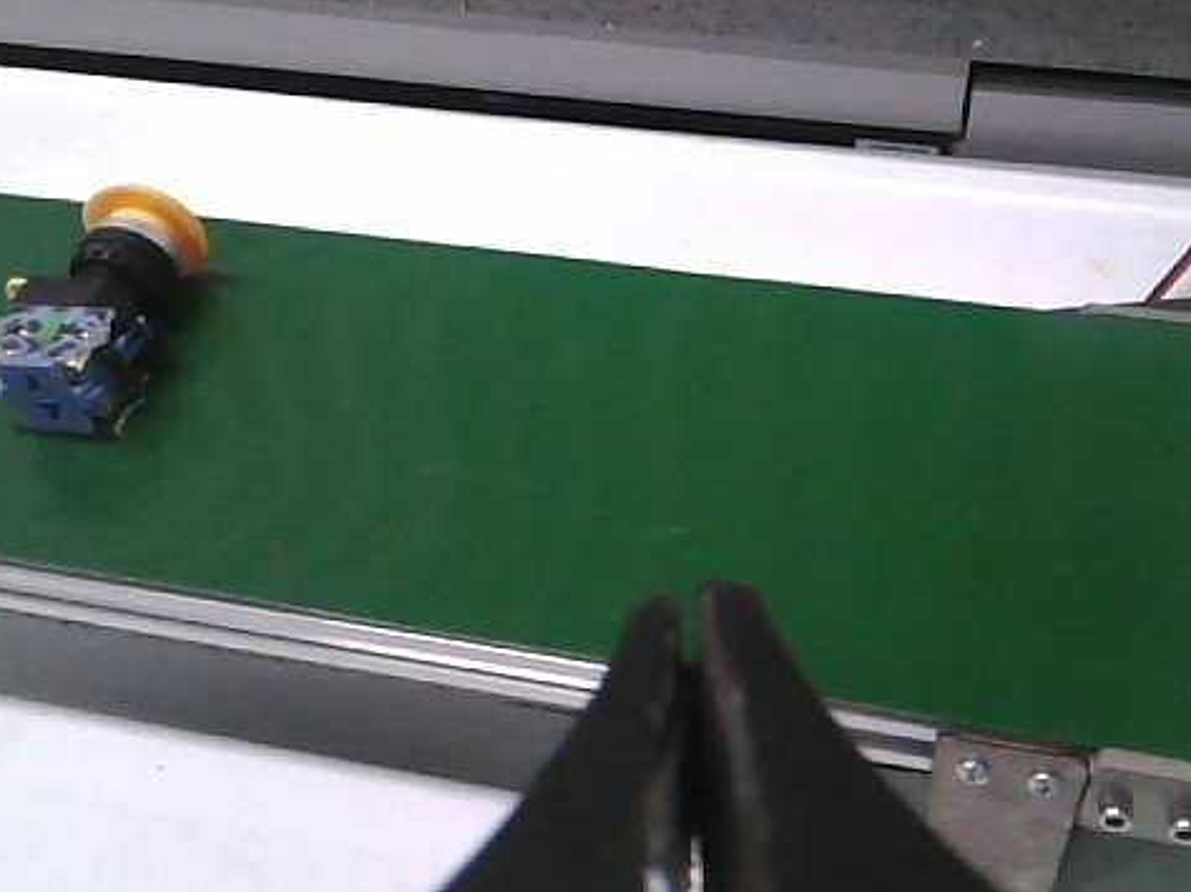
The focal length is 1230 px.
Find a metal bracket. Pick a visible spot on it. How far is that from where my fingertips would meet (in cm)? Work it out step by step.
Where the fingertips would meet: pixel (715, 689), depth ≈ 11.7 cm
Metal bracket: pixel (1006, 795), depth ≈ 28.9 cm
Ahead = object depth − fingertip depth = 28.9 − 11.7 = 17.2 cm
Right of the fingertips ≈ 7.2 cm
Down from the fingertips ≈ 7.1 cm
Total distance = √(ahead² + right² + down²) = √(17.2² + 7.2² + 7.1²) = 20.0 cm
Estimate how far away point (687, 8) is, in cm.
53.2
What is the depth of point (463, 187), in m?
0.565
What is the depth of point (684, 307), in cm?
39.3
